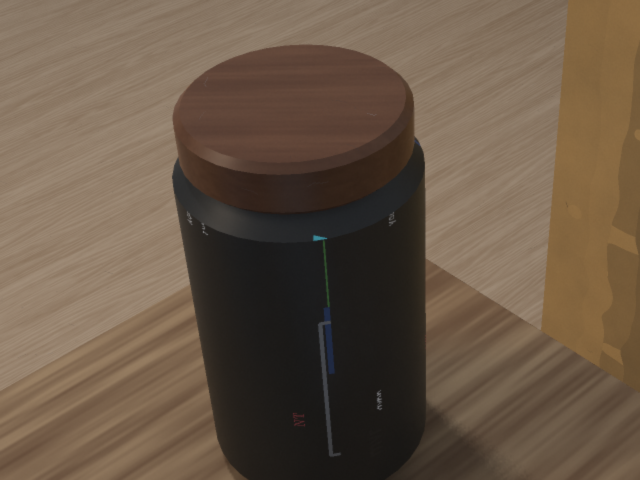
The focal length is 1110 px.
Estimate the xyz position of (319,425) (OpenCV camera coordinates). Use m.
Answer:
(0.000, 0.051, 0.305)

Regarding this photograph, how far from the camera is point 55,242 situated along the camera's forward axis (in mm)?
1962

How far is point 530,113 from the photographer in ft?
7.219

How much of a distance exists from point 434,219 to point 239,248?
169.1cm

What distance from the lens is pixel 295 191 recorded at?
10.21 inches

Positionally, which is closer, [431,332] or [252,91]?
[252,91]

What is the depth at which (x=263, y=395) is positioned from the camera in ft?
0.988

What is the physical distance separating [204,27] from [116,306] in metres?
0.980

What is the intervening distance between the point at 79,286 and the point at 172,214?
23.6cm

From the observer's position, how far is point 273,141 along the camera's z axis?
0.264 metres

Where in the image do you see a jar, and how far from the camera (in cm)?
(306, 260), 26.9 cm

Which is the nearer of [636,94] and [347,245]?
[347,245]

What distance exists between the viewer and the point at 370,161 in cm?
26.2

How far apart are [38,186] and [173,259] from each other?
0.374m

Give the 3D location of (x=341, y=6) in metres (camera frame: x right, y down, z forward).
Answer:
(0.051, -0.554, 2.624)

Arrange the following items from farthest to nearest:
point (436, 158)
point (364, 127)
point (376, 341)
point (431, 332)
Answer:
1. point (436, 158)
2. point (431, 332)
3. point (376, 341)
4. point (364, 127)

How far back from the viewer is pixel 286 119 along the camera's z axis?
0.271m

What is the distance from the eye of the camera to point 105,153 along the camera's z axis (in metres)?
2.181
